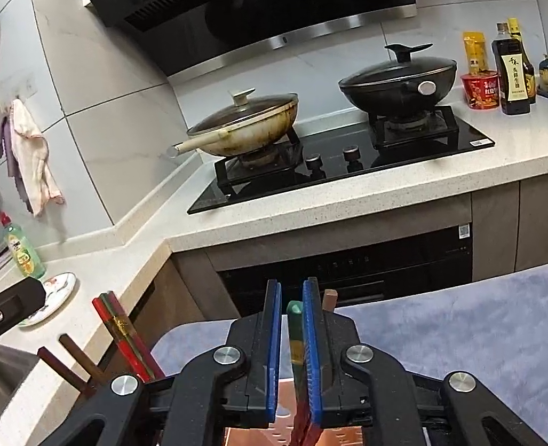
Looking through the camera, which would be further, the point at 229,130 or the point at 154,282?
the point at 229,130

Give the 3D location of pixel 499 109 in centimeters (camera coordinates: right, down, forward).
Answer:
(69.2, -34.5, 80.3)

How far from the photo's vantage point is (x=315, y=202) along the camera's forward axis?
2.157 ft

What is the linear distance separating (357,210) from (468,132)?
1.231 ft

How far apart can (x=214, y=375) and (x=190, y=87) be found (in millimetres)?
1243

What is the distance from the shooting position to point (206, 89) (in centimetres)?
114.6

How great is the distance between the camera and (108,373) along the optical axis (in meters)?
0.493

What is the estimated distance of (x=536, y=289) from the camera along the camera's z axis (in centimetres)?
33.1

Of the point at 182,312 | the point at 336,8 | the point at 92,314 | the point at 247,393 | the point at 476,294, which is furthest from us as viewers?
the point at 336,8

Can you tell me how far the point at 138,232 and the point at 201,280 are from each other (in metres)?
0.222

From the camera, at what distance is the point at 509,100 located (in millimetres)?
712

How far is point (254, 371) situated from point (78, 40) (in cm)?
96.6

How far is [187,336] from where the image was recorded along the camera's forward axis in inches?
20.71

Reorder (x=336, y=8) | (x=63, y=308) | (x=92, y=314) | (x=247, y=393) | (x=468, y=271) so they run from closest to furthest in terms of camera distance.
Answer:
(x=247, y=393) < (x=92, y=314) < (x=63, y=308) < (x=468, y=271) < (x=336, y=8)

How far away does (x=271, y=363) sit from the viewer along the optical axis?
81mm

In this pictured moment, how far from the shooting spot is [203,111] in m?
1.194

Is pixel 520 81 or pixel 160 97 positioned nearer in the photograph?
pixel 520 81

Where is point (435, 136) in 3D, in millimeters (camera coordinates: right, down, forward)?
(397, -212, 729)

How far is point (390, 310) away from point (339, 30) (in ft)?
2.945

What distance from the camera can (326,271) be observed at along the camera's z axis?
2.405ft

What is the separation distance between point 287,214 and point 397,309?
312mm

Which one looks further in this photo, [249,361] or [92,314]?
[92,314]

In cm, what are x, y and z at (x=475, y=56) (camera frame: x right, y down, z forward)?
(68.0, -56.0, 86.5)
